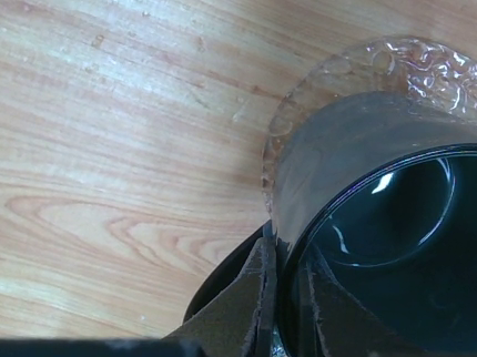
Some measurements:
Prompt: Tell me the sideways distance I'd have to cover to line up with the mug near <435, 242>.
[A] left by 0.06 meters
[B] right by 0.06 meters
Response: [B] right by 0.06 meters

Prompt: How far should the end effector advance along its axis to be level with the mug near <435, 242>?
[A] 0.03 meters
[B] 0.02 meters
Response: [A] 0.03 meters

